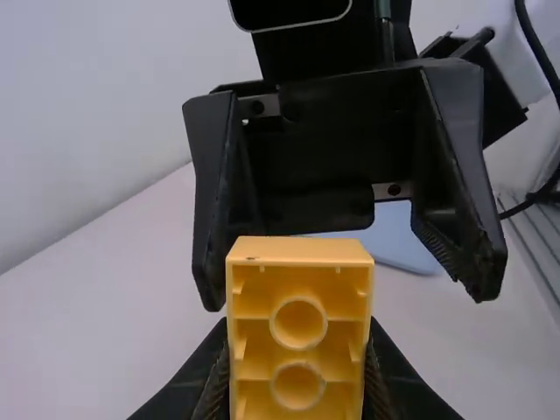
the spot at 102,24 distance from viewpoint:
18.7 in
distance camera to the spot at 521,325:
17.1 in
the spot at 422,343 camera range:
15.3 in
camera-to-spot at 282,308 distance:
3.0 in
